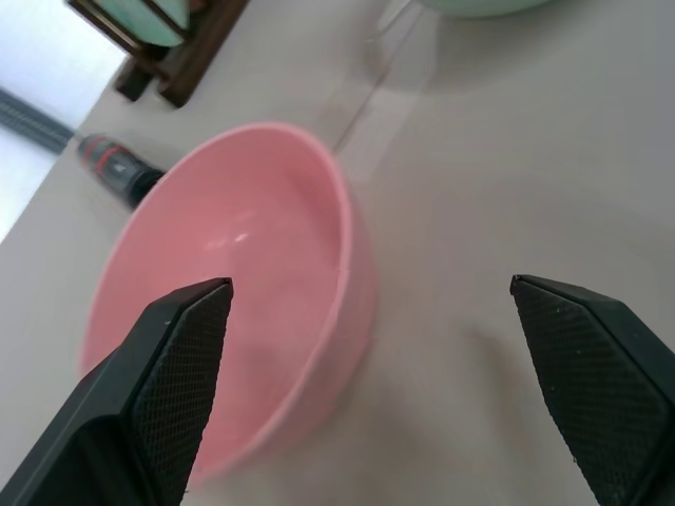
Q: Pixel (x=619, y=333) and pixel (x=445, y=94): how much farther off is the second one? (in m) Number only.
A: 0.132
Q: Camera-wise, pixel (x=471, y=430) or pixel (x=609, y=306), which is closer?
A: pixel (x=609, y=306)
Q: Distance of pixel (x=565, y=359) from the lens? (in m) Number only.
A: 0.080
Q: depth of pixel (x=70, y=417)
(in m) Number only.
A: 0.056
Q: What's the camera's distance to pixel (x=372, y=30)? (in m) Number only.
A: 0.254
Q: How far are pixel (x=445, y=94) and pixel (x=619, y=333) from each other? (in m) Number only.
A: 0.161
